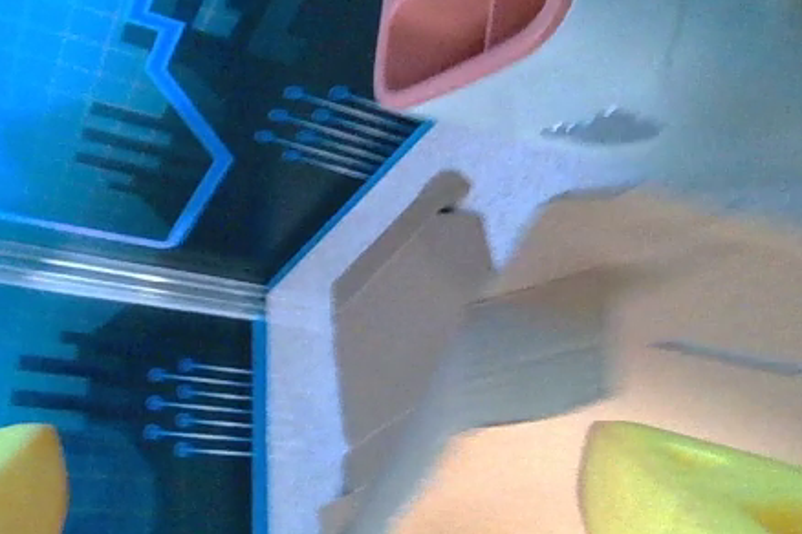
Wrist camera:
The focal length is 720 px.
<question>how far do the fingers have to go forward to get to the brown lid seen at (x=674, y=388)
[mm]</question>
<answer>About 77mm along the axis.</answer>
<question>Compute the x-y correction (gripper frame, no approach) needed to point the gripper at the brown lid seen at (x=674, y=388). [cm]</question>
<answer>It's 9.4cm right and 5.6cm down in the gripper's frame.</answer>
